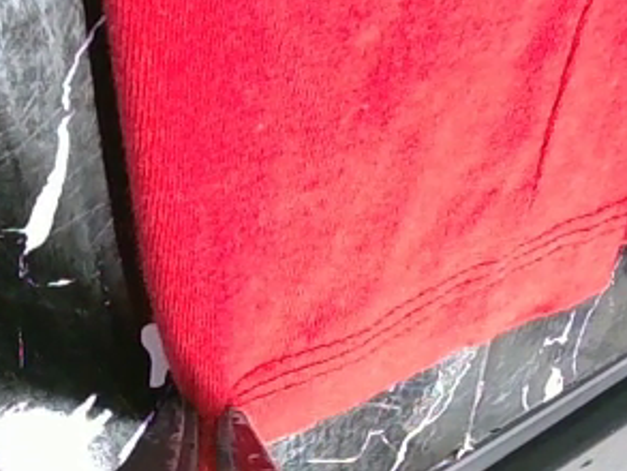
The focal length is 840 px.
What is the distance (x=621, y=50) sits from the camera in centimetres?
16.4

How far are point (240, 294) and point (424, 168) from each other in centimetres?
3.9

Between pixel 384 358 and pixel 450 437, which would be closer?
pixel 384 358

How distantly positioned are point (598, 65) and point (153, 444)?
106mm

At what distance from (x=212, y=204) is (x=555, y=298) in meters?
0.101

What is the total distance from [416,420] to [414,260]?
0.207 feet

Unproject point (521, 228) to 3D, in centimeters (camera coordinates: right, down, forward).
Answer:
(4.1, -0.1, 17.2)

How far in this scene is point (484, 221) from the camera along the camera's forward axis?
0.164 meters

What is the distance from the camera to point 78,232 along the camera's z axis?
116 millimetres

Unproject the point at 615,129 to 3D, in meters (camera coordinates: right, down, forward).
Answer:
(0.059, -0.020, 0.175)

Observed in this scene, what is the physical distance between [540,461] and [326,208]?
0.176 meters

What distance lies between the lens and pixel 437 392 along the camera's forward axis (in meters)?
0.204

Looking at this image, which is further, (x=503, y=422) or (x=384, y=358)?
(x=503, y=422)

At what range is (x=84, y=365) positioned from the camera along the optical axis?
0.128 m

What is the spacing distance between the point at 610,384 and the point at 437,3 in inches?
8.37

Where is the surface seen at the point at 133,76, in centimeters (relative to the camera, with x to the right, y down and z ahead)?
(-2.3, -2.0, 10.5)

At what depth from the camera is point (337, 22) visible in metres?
0.120

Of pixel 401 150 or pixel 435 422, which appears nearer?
pixel 401 150

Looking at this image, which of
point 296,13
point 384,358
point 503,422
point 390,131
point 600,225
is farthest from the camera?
point 503,422

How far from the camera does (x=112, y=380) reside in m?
0.134

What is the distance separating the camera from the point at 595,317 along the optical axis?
0.774 ft

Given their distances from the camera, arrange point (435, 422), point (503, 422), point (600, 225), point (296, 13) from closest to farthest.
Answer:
point (296, 13), point (600, 225), point (435, 422), point (503, 422)

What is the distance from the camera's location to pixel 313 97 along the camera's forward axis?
124 mm
